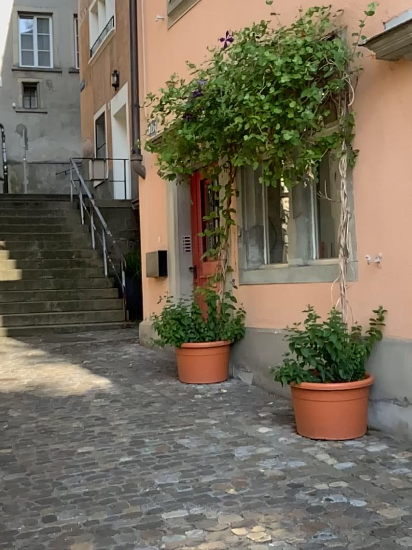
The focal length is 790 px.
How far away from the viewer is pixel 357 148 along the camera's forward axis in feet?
16.5

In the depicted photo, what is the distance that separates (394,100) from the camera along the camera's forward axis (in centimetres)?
476

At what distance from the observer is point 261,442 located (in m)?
4.83

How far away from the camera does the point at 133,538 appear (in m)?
3.33

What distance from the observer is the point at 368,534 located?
332cm

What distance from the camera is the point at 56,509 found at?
3.70m

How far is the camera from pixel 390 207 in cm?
485

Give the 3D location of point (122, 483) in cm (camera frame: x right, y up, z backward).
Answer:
(-44, -109, -408)

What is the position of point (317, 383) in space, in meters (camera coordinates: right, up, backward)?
(0.66, -0.65, -4.75)

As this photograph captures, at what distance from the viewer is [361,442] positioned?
4.77 m

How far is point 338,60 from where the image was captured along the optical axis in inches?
194

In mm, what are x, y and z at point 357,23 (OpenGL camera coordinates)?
(931, 1550, -4920)
